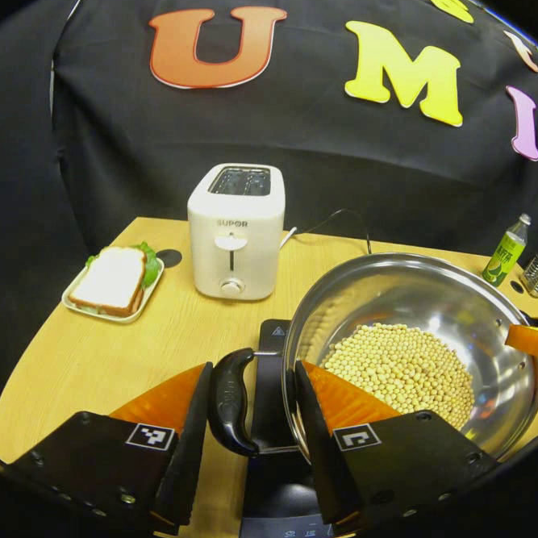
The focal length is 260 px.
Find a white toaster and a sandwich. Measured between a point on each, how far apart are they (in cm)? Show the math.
White toaster: at (236, 201), depth ≈ 29.2 cm
Sandwich: at (122, 271), depth ≈ 33.0 cm
Offset across the image ≈ 19.6 cm
Depth offset = 33.0 - 29.2 = 3.8 cm
Total distance = √(offset across the image² + depth offset²) = √(19.6² + 3.8²) = 20.0 cm
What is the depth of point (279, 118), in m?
0.491
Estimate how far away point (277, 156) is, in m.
0.544
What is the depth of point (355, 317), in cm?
23.3
